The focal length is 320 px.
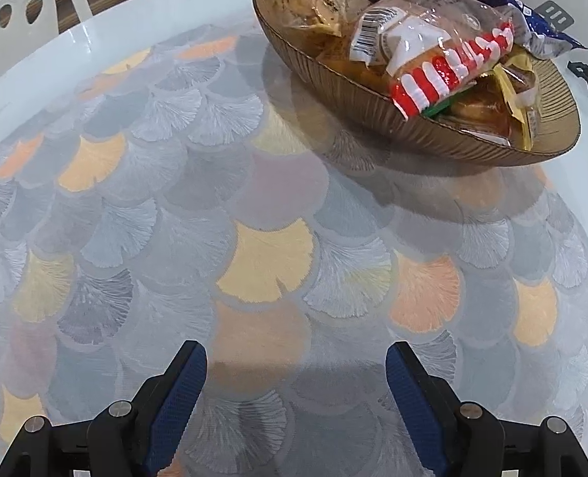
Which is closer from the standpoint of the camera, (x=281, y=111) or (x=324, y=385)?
(x=324, y=385)

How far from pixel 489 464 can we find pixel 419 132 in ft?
0.46

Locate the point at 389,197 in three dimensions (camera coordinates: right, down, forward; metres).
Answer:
(0.059, -0.026, 0.191)

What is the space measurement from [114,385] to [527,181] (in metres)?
0.32

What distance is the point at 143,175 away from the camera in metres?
0.19

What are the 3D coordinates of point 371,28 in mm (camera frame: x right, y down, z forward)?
(42, -115, 142)

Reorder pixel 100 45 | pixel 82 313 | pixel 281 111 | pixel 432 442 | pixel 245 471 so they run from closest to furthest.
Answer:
pixel 432 442 < pixel 245 471 < pixel 82 313 < pixel 281 111 < pixel 100 45

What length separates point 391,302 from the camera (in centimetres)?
16.5

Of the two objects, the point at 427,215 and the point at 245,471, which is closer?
the point at 245,471

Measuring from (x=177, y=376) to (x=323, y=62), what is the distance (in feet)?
0.63

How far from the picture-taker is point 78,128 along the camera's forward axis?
0.20 m

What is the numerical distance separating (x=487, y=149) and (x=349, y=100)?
0.247ft

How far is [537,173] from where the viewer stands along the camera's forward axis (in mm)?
216

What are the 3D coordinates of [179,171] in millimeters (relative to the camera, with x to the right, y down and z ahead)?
(-72, -43, 190)

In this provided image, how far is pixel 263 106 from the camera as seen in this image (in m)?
0.21

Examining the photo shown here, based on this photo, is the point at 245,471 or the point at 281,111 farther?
the point at 281,111

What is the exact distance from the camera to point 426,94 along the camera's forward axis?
0.12 metres

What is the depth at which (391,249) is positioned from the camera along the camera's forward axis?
0.580 feet

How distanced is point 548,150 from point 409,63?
0.411 feet

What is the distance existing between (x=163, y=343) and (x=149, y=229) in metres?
0.07

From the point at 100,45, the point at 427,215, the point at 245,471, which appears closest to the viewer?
the point at 245,471

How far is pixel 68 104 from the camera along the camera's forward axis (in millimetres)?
221

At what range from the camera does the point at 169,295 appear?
0.525ft
